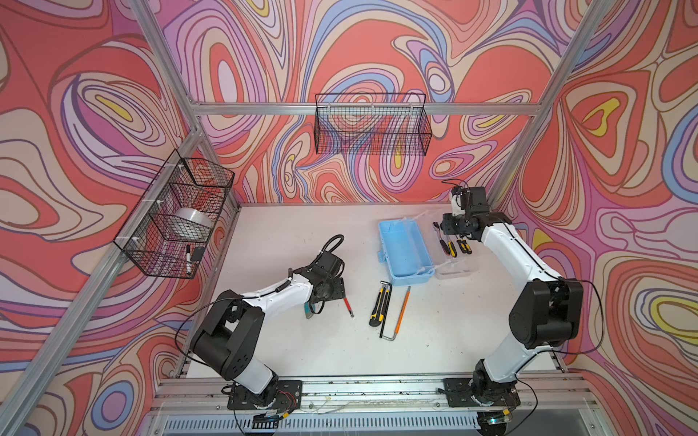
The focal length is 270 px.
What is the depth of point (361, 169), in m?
1.148
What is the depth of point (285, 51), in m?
0.816
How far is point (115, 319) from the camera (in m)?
0.627
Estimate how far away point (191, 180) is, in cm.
89.5
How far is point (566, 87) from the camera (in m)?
0.847
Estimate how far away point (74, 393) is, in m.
0.530
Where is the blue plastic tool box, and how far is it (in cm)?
(406, 260), 104.1 cm
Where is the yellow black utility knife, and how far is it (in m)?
(377, 315), 0.888 m
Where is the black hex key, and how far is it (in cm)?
(389, 294), 94.8 cm
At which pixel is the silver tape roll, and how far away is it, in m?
(186, 216), 0.749 m
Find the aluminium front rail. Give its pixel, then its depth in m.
(573, 402), 0.753 m
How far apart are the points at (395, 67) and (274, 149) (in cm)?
53.4
